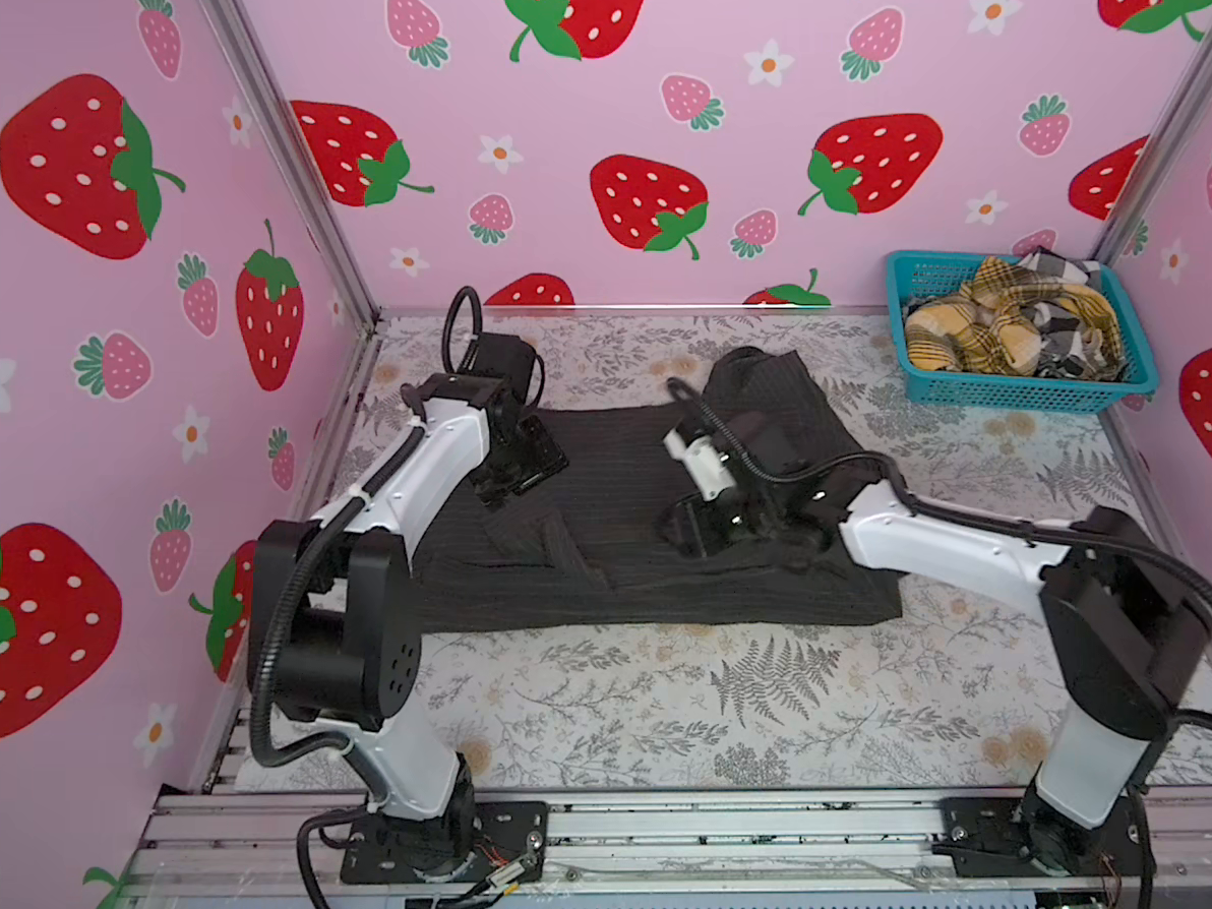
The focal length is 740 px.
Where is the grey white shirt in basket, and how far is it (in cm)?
(1070, 344), 100.4 cm
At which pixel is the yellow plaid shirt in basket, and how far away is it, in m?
(986, 330), 1.071 m
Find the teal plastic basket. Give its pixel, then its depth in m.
(913, 275), 1.197 m
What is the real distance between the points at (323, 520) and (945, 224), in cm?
98.1
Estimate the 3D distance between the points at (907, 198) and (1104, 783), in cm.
79.1
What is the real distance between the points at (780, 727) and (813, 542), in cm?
30.8
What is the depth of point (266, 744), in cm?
40.8
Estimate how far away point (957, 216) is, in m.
1.14
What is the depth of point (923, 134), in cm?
102.3
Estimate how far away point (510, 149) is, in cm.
105.0
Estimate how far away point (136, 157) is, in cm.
75.6
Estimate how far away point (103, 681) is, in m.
0.69
